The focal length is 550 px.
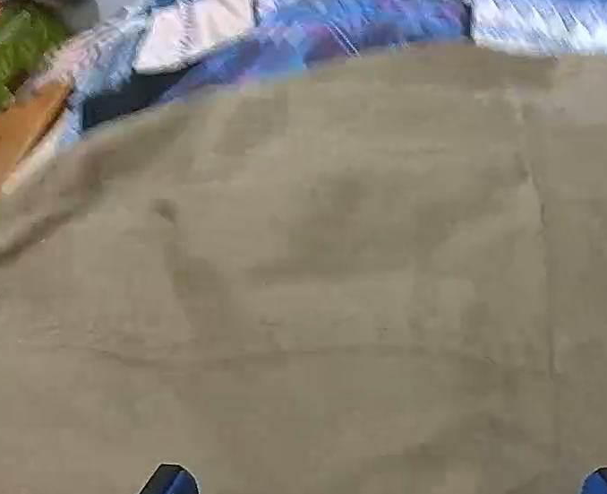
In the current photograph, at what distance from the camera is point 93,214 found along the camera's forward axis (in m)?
0.221

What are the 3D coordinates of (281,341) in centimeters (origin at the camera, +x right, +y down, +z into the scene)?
(-0.6, 2.6, 15.3)

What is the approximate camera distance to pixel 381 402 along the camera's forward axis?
0.431 ft

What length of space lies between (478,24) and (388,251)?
250mm

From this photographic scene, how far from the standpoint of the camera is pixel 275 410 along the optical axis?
137 millimetres

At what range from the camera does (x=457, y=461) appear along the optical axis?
11.6 cm

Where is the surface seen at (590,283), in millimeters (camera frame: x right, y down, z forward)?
(87, 9, 153)

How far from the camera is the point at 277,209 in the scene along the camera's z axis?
18.9 centimetres

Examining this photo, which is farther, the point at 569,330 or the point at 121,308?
the point at 121,308

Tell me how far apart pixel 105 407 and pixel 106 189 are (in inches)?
4.39

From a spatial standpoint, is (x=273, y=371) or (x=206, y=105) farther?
(x=206, y=105)

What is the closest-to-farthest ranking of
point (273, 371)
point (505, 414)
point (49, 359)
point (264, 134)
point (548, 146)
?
1. point (505, 414)
2. point (273, 371)
3. point (49, 359)
4. point (548, 146)
5. point (264, 134)

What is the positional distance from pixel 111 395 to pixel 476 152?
0.153 metres

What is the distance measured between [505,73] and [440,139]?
102mm

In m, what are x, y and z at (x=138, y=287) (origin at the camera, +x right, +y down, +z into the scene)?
(-0.056, 0.012, 0.181)

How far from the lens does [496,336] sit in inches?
5.56

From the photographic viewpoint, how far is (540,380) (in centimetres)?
13.1

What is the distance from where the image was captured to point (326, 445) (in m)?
0.126

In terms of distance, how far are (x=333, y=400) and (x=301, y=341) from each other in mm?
22

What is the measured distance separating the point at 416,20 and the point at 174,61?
0.412 m

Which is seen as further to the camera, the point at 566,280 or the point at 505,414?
the point at 566,280

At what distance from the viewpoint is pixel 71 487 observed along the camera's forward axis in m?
0.132

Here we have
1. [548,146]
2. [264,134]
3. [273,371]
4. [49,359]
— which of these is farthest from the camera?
[264,134]
